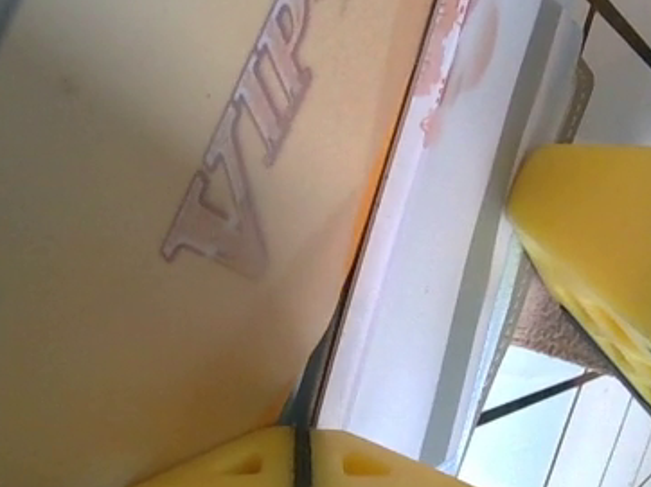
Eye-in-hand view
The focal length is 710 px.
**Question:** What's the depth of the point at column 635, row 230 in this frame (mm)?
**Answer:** Approximately 114 millimetres.

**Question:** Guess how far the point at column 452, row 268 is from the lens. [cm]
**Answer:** Approximately 12 centimetres.

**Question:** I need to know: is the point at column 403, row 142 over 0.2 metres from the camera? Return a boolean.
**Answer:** False

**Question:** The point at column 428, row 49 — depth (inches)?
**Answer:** Approximately 4 inches.

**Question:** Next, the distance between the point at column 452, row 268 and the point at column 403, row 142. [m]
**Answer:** Approximately 0.03 metres.

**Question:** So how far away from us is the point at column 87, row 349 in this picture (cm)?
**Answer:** Approximately 7 centimetres.

